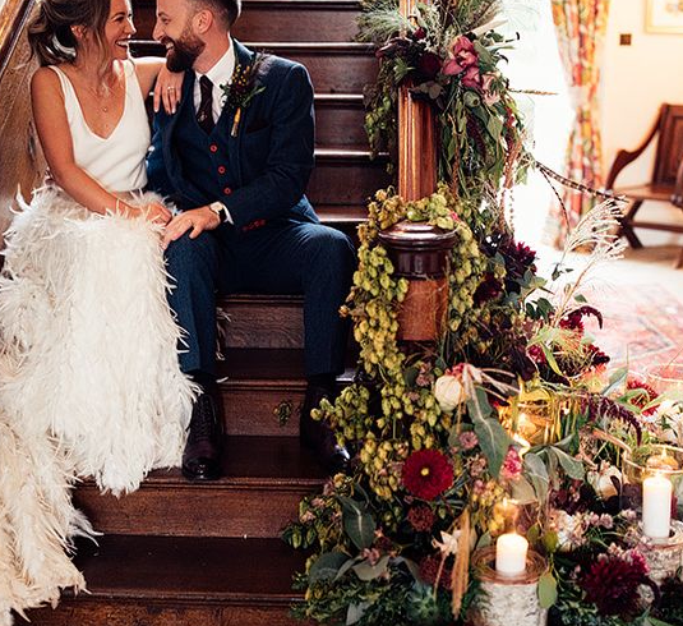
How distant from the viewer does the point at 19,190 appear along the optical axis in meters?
3.21

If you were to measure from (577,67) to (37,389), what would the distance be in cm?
547

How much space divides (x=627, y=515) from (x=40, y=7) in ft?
6.67

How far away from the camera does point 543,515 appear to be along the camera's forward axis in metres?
2.50

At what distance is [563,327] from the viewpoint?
304 cm

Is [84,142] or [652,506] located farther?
[84,142]

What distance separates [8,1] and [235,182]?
79cm

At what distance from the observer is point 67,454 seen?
2.87 m

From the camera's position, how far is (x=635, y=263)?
7.07 m

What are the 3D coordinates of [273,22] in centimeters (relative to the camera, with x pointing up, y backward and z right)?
(112, -445, -26)

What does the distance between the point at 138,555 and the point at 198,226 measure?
84 cm

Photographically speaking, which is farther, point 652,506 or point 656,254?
point 656,254

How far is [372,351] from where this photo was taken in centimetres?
249

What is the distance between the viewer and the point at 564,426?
2687 millimetres

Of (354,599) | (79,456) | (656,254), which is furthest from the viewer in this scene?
(656,254)

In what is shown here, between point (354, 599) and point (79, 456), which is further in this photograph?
point (79, 456)

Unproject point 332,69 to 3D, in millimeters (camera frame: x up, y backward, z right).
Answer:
(898, -4247, -33)

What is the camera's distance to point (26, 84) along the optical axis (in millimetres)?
3315

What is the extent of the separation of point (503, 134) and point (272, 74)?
668mm

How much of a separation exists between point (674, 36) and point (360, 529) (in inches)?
230

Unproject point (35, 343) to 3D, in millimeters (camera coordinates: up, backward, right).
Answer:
(-74, -2883, -758)

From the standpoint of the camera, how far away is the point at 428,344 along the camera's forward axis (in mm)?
2532

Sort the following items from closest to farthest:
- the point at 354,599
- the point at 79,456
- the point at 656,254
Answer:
the point at 354,599 → the point at 79,456 → the point at 656,254
